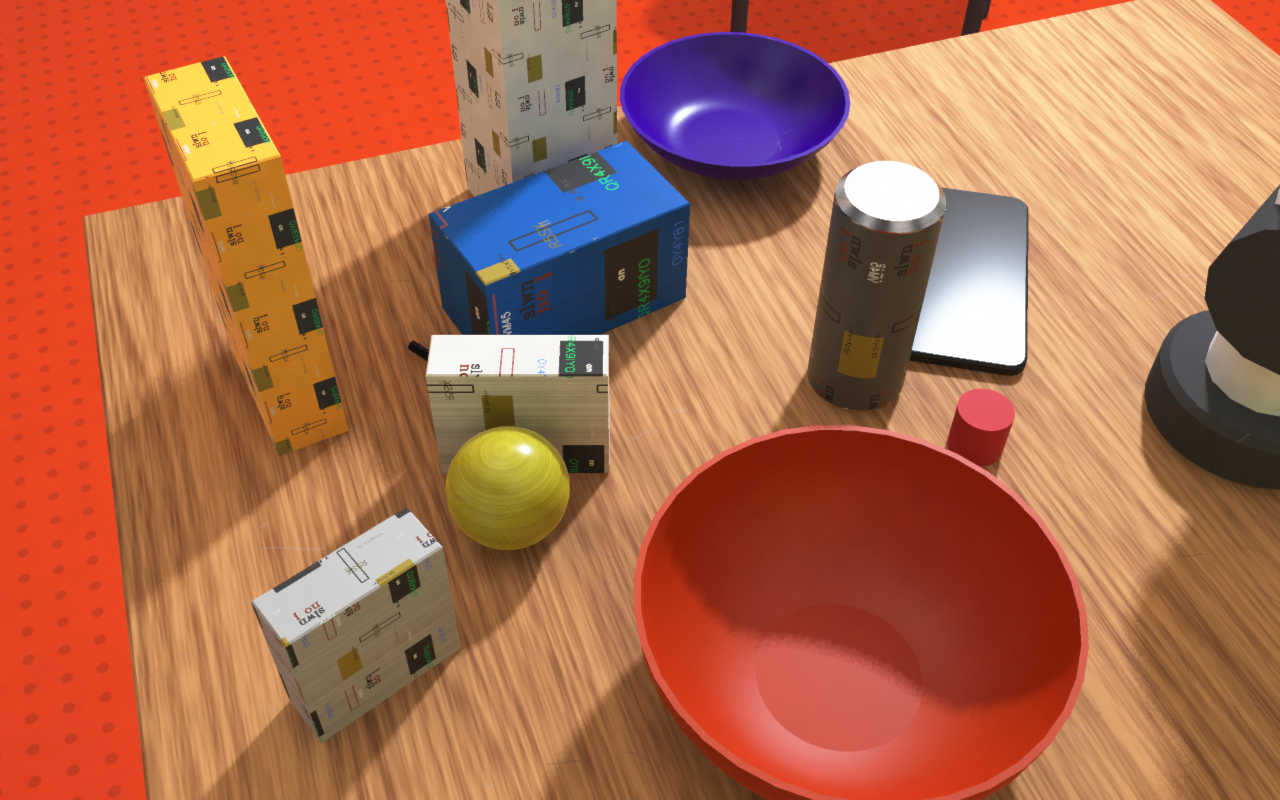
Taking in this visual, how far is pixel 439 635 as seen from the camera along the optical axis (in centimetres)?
57.4

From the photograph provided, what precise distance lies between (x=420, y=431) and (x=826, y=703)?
259 millimetres

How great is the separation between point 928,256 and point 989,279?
152mm

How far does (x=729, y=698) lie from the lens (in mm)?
570

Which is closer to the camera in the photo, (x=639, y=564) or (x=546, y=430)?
(x=639, y=564)

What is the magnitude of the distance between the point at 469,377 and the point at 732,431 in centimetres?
15.4

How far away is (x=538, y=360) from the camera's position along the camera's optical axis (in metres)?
0.615

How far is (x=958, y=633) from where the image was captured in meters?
0.588

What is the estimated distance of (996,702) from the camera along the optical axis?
55.6cm

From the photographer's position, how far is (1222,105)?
88.9 centimetres

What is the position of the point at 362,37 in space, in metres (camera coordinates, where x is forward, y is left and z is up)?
(2.358, 0.512, 0.669)

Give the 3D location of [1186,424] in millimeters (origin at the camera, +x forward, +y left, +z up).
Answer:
(660, -282, -13)

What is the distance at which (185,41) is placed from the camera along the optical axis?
2344mm

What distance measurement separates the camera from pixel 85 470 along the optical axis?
1669 mm

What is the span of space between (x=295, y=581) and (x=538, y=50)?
324 mm

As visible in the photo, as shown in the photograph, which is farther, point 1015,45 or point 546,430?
point 1015,45

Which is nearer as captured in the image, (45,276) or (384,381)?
(384,381)

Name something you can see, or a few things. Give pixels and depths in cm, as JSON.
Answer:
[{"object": "box", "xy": [523, 392], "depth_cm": 61.7}]
